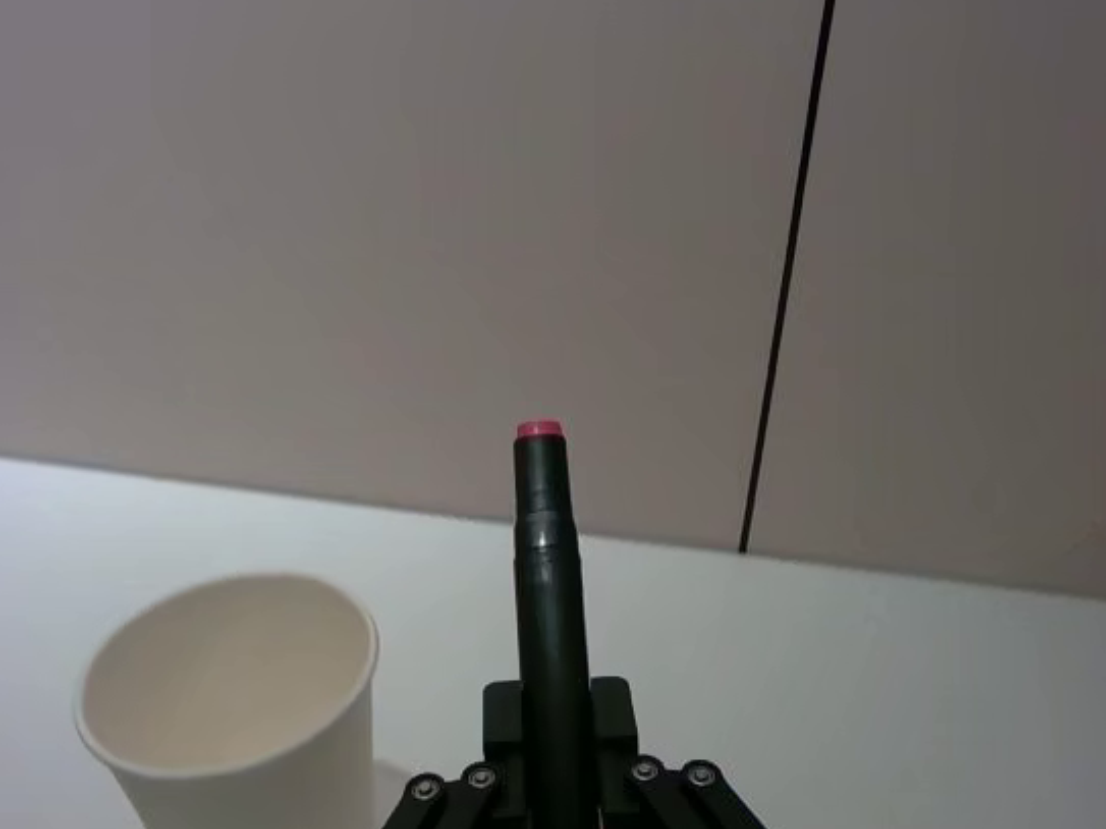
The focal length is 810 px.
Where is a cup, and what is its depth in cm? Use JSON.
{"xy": [223, 705], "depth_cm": 29.0}
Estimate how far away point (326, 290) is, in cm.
46.4
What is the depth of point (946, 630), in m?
0.430
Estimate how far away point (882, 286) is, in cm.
38.9
